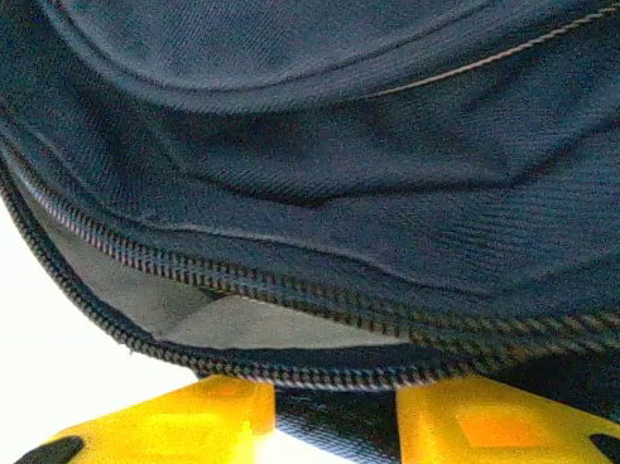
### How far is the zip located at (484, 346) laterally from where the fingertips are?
20 mm right

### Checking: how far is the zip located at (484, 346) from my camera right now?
68 mm

